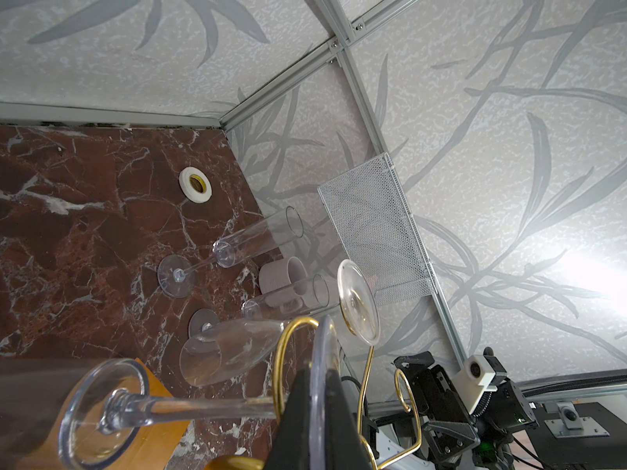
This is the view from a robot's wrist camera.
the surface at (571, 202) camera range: 61cm.
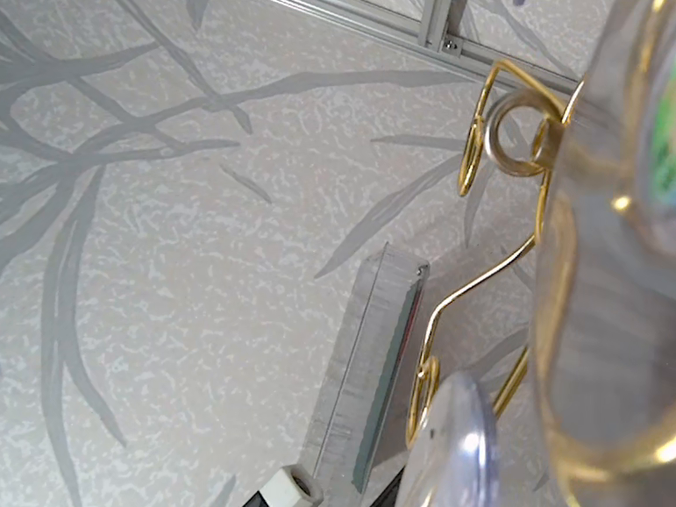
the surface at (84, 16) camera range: 86cm.
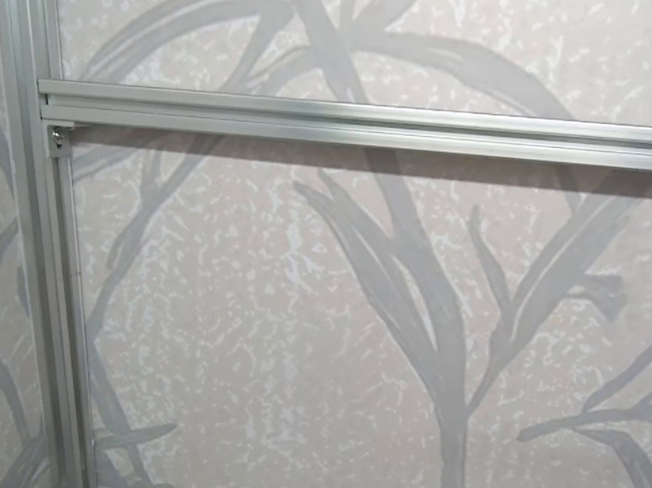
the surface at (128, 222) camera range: 51cm.
